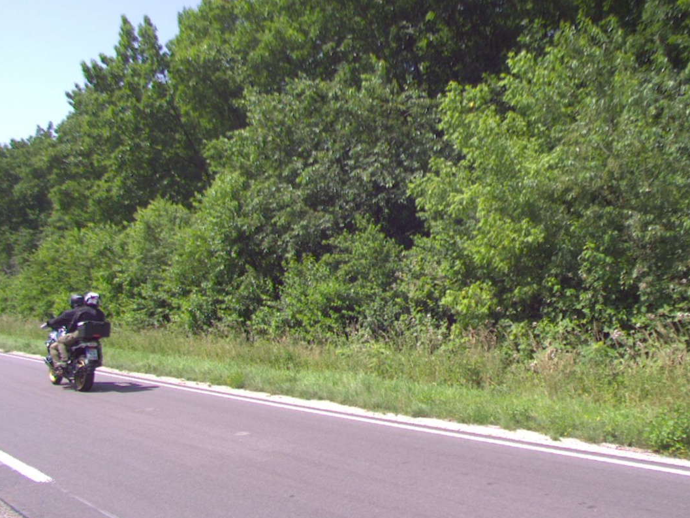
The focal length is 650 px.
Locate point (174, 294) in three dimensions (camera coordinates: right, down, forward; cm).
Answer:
(-616, 130, 2428)

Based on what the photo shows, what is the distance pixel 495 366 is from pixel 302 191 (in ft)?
35.2

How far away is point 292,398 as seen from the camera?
10477 mm

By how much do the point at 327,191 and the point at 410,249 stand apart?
346 cm

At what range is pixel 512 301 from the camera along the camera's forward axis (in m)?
12.9

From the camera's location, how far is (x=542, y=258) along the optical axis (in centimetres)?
1308

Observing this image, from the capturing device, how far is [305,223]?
60.6 ft

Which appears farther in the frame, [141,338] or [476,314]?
[476,314]

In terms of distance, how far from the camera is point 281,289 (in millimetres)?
18773

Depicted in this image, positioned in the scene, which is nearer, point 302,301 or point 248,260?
point 302,301

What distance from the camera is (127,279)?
86.9ft

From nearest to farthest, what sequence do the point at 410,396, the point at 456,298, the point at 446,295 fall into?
the point at 410,396
the point at 456,298
the point at 446,295

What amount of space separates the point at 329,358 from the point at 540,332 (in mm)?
4486

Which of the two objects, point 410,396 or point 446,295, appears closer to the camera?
point 410,396

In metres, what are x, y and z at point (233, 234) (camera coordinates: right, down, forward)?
(-3.27, -0.67, 19.70)

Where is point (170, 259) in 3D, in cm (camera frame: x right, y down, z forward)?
(-625, 3, 2417)

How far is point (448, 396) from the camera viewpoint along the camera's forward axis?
8.88 m

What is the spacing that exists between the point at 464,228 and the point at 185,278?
11362 millimetres

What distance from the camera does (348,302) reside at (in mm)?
16258

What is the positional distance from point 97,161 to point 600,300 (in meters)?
35.9

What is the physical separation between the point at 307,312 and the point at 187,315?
19.7 feet

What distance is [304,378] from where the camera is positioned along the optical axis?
38.8 ft

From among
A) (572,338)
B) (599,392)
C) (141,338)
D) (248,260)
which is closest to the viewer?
(599,392)
